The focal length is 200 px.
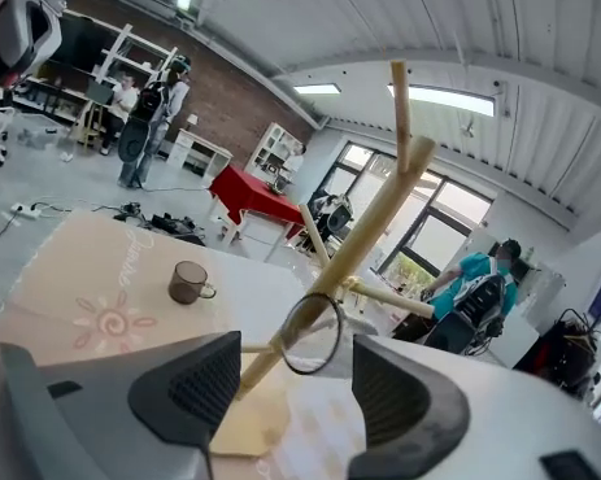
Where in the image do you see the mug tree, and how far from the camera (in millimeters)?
(375,234), 137 millimeters

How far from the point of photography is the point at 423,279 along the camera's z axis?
9.490 ft

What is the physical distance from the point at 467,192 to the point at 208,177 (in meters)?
5.055

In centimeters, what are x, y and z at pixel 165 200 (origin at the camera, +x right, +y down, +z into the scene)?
(-168.8, -49.8, 216.2)

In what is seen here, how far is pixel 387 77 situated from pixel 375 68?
0.204 meters

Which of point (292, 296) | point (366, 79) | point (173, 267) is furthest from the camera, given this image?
point (366, 79)

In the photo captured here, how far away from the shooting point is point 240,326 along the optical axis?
0.331 m

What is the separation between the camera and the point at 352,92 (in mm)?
2929

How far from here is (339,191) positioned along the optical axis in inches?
172.83

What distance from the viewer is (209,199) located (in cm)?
308.9

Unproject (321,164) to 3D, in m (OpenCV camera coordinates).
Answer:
(0.509, -1.871, 4.648)

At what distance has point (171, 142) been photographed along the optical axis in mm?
3428

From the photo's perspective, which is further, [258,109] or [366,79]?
[258,109]

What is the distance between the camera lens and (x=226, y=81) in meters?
3.366

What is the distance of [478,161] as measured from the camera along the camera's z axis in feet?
7.700

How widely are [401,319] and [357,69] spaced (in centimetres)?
363.2

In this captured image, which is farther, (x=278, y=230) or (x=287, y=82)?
(x=287, y=82)

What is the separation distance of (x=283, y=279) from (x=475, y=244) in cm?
282.4

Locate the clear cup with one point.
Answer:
(312,334)
